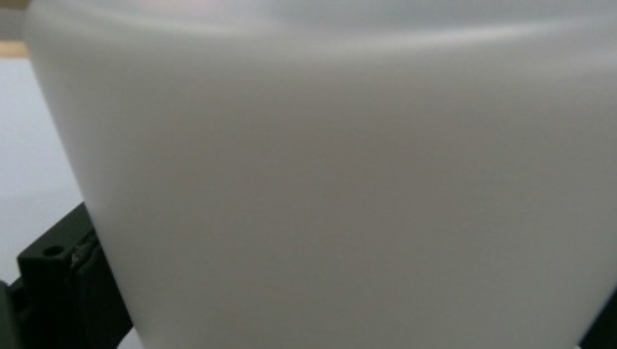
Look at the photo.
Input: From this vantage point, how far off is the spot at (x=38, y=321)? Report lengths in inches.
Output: 2.6 inches
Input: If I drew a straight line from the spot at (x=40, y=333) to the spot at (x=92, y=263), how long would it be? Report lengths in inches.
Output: 0.6 inches
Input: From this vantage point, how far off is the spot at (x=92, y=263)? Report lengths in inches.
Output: 2.7 inches
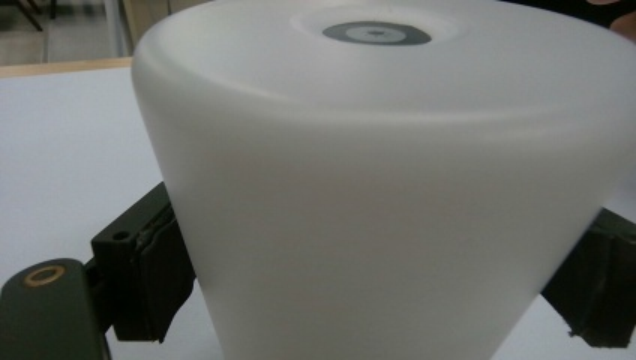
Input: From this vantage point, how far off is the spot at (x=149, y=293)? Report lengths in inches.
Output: 2.7 inches
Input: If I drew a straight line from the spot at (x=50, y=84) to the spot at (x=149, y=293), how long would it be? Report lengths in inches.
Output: 13.0 inches
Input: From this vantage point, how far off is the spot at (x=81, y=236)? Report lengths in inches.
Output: 6.7 inches
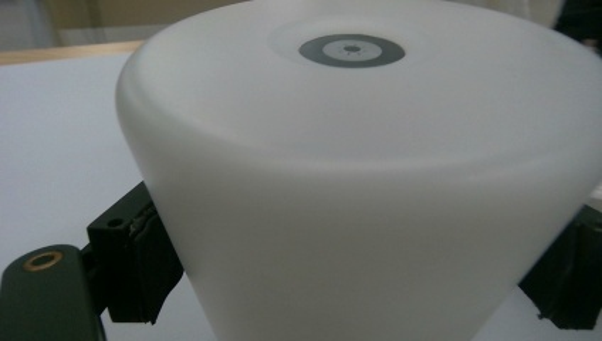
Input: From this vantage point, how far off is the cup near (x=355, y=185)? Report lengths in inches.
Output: 1.8 inches
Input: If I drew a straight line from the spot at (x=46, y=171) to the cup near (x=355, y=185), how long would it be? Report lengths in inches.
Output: 9.4 inches
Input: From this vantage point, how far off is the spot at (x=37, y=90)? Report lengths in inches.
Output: 10.9 inches
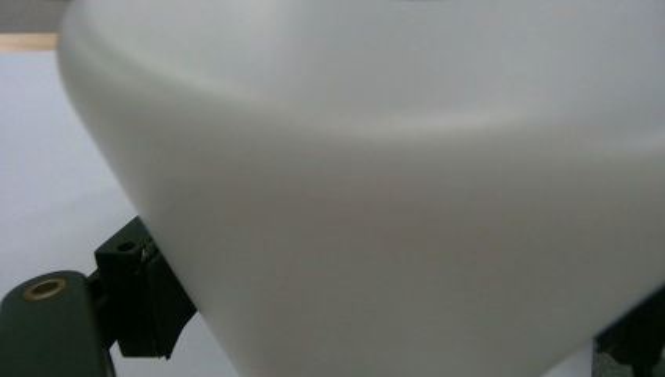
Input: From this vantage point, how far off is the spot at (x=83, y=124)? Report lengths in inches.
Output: 10.1 inches
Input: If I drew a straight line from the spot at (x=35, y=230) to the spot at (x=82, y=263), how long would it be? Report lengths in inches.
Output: 1.4 inches
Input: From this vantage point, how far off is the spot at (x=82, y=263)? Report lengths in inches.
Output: 7.0 inches
